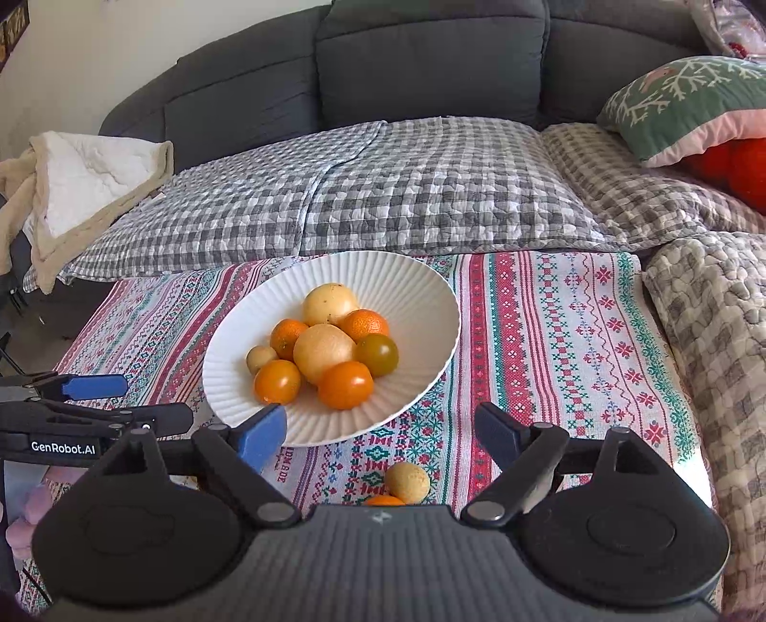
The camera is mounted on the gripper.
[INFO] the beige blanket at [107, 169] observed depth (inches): 36.1
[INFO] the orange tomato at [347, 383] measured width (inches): 1.5
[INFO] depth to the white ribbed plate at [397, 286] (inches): 12.5
